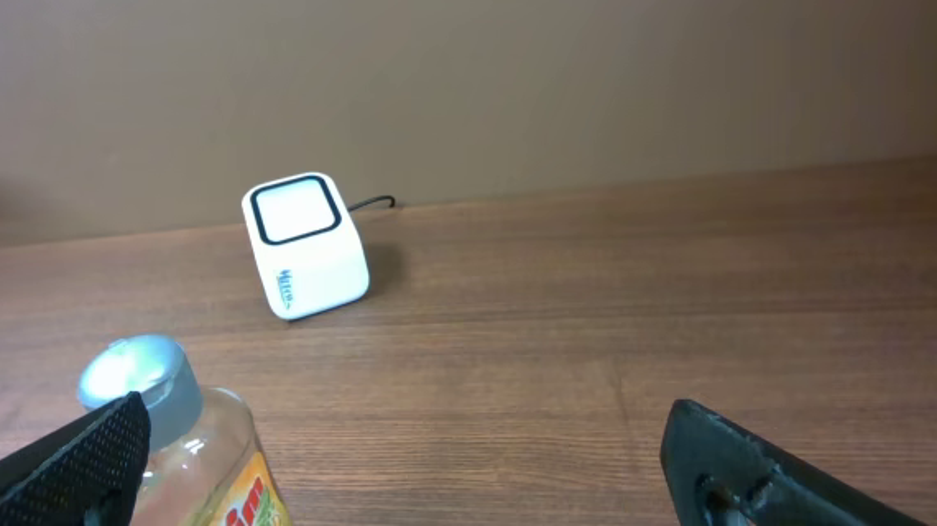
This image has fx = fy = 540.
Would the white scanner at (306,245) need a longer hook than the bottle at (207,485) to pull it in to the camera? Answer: Yes.
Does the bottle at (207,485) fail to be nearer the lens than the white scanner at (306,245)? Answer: No.
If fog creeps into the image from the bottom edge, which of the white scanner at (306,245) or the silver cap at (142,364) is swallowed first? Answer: The silver cap.
